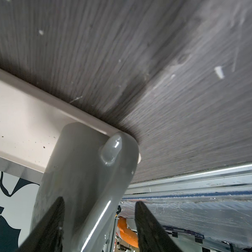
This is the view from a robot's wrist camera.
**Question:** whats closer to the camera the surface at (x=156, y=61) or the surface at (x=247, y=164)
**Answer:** the surface at (x=156, y=61)

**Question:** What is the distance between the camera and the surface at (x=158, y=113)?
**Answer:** about 11.4 cm

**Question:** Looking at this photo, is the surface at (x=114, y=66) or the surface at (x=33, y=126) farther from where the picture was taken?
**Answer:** the surface at (x=33, y=126)

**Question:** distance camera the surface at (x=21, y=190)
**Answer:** about 60.4 cm

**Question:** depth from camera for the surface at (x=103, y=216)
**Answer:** about 8.8 cm

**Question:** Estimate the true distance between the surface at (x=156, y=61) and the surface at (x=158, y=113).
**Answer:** about 4.1 cm

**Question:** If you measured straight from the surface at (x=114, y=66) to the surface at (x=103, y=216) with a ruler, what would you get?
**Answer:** about 8.8 cm

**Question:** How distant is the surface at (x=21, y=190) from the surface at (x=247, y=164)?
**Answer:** about 80.6 cm

